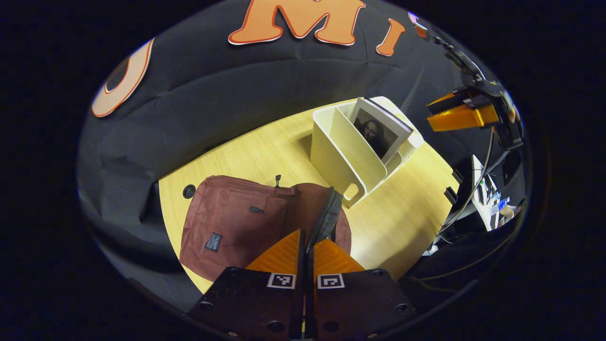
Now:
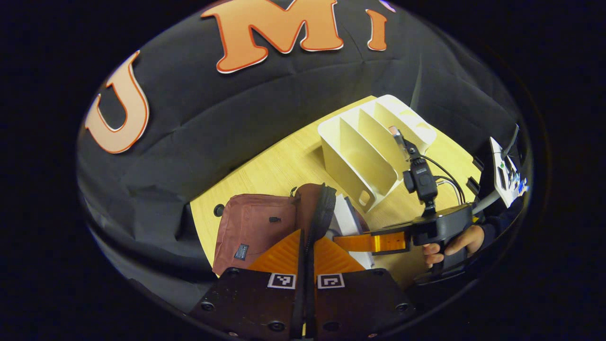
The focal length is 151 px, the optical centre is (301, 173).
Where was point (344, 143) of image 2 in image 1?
[335, 135]
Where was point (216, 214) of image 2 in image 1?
[185, 195]
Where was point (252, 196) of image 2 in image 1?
[231, 180]
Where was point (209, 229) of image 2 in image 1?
[176, 212]
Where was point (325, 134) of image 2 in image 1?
[320, 123]
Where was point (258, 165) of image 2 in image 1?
[238, 147]
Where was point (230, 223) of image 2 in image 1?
[202, 207]
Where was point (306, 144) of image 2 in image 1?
[291, 132]
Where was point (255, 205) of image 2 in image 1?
[231, 189]
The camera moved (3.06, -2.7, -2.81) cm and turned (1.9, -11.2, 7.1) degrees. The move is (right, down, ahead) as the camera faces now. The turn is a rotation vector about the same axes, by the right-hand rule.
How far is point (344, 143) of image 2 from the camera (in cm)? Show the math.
Match in image 1: (335, 135)
Lens distortion: too large to triangulate
Depth by eye ≈ 43.0 cm
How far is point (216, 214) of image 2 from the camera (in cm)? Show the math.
Match in image 1: (185, 195)
Lens distortion: too large to triangulate
Depth by eye ≈ 48.1 cm
